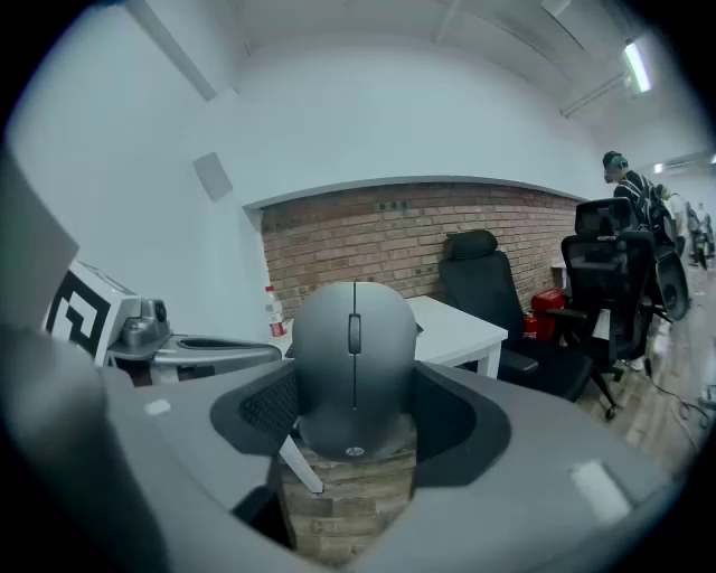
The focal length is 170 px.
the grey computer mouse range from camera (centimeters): 7
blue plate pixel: No blue plate in this image.
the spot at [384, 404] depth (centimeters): 7
